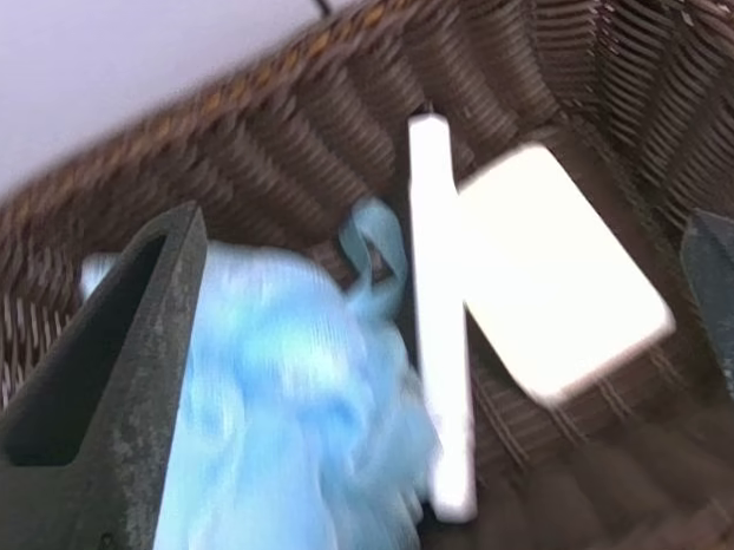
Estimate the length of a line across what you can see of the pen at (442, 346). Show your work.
Real size ≈ 15.5 cm
Endpoints: (427, 113), (454, 522)
Size in the image = √((454 - 427)² + (522 - 113)²) = 410 px
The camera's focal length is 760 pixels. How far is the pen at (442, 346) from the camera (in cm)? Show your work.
Depth = focal length × real size / size in the image = 760 × 15.5 / 410 = 28.7 cm
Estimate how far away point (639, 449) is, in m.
0.260
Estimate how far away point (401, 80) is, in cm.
28.3
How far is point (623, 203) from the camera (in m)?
0.309
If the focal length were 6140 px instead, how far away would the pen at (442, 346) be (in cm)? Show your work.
Depth = focal length × real size / size in the image = 6140 × 15.5 / 410 = 232.1 cm
